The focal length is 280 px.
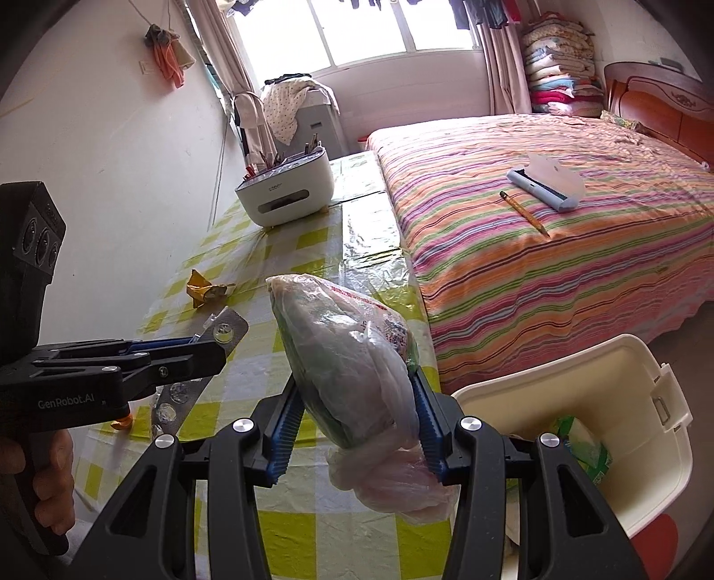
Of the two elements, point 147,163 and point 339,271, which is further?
point 147,163

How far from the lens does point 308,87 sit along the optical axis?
158.4cm

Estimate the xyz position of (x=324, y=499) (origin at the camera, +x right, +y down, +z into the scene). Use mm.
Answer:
(-23, 140, 160)

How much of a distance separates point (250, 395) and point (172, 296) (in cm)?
38.9

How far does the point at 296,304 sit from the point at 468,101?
2.98 meters

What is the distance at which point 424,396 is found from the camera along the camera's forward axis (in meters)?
0.09

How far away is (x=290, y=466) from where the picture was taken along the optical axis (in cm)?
18.6

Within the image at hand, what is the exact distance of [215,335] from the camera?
140mm

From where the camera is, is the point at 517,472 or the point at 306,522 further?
the point at 306,522

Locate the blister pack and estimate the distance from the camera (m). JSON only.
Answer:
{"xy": [228, 330], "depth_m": 0.144}

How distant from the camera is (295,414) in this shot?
0.09m

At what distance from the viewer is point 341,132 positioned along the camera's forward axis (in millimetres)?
2002

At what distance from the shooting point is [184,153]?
91.4 centimetres

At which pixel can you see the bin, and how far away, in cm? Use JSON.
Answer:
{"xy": [580, 383], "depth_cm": 17.4}

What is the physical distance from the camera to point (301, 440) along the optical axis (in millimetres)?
202

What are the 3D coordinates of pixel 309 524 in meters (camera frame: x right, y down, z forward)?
(-0.034, 0.157, 0.146)

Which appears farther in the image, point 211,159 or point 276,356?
point 211,159

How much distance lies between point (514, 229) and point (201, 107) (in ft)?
5.16

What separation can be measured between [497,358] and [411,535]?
0.29 m
